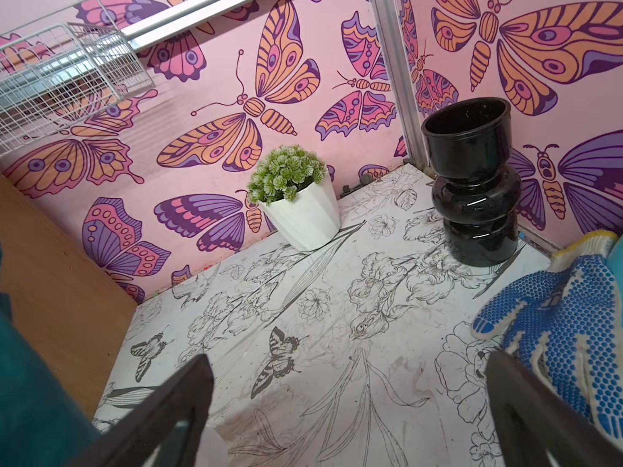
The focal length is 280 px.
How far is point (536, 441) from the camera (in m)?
0.078
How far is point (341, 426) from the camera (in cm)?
28.8
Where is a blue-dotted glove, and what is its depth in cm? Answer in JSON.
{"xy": [556, 313], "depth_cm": 25.4}
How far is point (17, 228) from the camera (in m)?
0.428
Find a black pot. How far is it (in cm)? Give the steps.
Location: (477, 184)
Edge pixels: (464, 101), (485, 265)
Apparent size = sqrt((485 - 464)**2 + (265 - 101)**2) = 165 px
Real size ~ 19.6 cm
Depth = focal length * real size / apparent size = 280 * 19.6 / 165 = 33.3 cm
